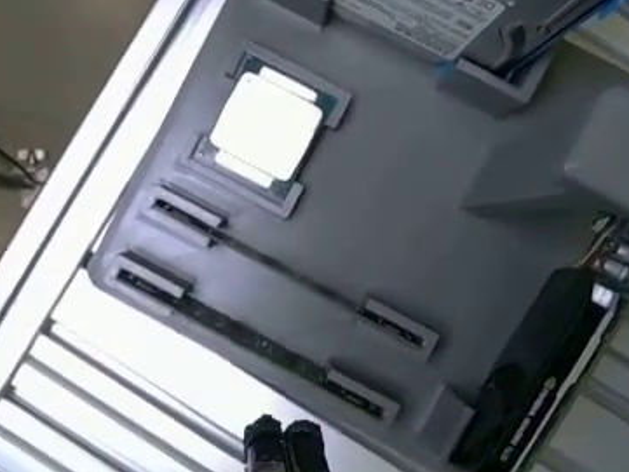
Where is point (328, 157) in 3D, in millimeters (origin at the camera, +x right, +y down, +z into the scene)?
(6, -37, 329)

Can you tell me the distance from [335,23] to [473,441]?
19.7 cm

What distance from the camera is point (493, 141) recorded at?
332 millimetres

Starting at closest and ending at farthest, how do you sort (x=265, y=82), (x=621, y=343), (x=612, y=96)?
(x=612, y=96) → (x=265, y=82) → (x=621, y=343)

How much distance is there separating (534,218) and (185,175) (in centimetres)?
16.4

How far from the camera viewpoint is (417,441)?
0.329m

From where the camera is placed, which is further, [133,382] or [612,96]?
[133,382]

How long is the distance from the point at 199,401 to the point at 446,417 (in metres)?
0.117

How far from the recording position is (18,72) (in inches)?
46.64

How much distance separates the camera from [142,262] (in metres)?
0.316

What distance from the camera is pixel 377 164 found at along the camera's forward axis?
0.330m

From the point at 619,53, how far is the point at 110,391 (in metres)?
0.295

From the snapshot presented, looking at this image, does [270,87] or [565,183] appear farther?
[270,87]

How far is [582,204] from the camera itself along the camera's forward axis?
0.219m

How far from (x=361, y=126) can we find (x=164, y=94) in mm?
97

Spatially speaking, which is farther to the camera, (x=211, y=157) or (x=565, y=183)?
(x=211, y=157)

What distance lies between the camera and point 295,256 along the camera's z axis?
32.8 cm

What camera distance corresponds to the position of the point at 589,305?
0.261 meters

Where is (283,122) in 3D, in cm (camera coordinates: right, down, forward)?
(-1.5, -5.1, 31.5)

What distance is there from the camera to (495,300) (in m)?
0.330

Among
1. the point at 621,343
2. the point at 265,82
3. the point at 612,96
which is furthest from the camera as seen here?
the point at 621,343

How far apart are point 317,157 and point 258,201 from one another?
0.118 ft

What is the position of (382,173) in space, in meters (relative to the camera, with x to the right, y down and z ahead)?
(0.031, -0.029, 0.330)
